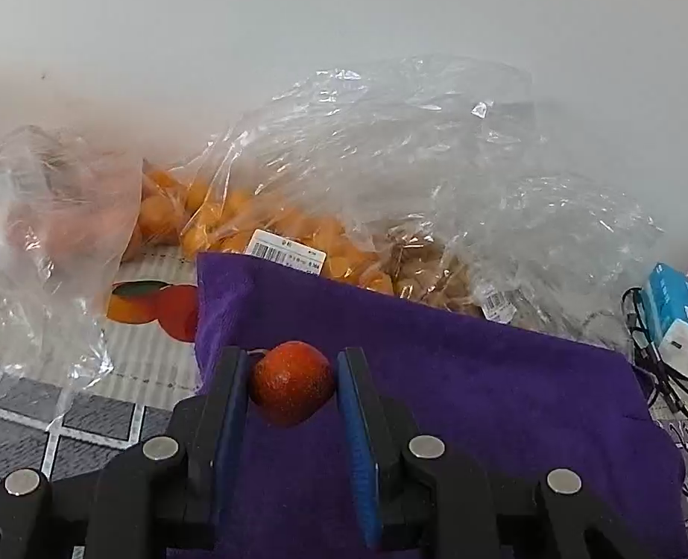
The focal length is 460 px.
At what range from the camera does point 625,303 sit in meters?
0.494

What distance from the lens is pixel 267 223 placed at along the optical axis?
34.2 centimetres

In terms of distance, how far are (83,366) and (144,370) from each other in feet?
0.177

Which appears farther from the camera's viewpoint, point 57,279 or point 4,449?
point 57,279

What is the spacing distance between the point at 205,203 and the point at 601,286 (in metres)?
0.394

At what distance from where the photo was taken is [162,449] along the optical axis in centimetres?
7.6

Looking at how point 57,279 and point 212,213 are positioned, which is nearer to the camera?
point 57,279

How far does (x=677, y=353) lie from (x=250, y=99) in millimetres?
522

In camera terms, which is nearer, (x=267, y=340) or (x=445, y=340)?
(x=267, y=340)

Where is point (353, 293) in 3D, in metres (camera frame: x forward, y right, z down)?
(0.310, 0.007, 0.009)

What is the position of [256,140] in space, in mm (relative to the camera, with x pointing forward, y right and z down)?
(332, -65, -105)

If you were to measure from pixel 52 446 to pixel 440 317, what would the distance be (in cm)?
25.9

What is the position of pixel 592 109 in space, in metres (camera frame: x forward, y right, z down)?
(0.399, 0.261, -0.166)

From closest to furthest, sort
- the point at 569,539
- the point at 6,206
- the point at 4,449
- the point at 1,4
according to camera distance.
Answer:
1. the point at 569,539
2. the point at 4,449
3. the point at 6,206
4. the point at 1,4

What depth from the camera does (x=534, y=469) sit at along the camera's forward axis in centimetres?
27.5

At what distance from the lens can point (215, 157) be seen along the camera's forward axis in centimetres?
32.5

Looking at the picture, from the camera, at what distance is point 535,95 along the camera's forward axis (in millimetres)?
383

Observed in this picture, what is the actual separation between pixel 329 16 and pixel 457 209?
19.5cm

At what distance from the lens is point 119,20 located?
303 mm

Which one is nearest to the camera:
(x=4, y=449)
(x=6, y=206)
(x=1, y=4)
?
(x=4, y=449)

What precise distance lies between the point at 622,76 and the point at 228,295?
17.16 inches

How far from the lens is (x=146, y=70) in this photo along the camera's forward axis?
0.333m

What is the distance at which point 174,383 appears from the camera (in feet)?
0.838
